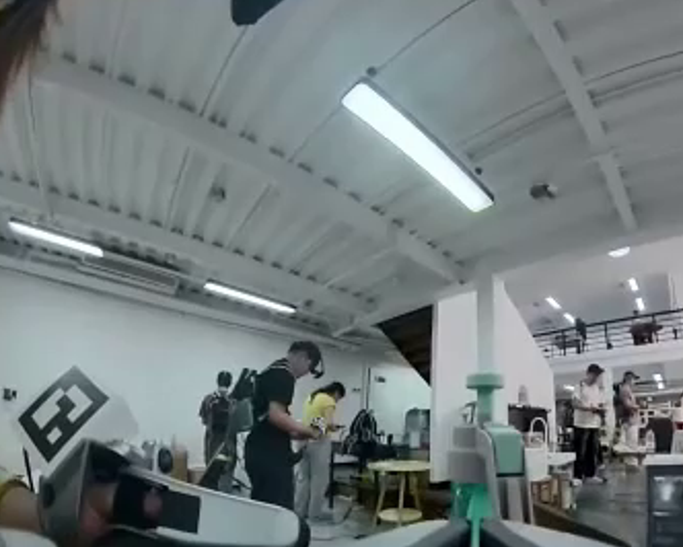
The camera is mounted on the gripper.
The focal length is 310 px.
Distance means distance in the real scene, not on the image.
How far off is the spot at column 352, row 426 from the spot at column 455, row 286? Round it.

The distance is about 210cm.

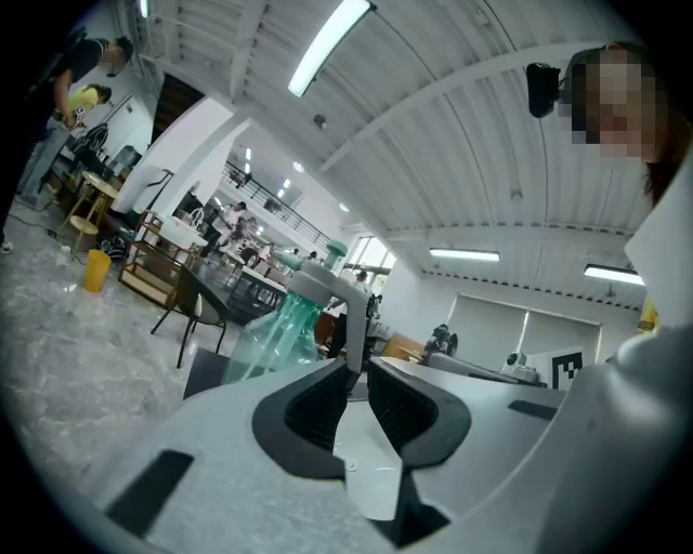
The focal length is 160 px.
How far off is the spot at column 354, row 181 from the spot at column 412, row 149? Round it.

The distance is about 125cm.

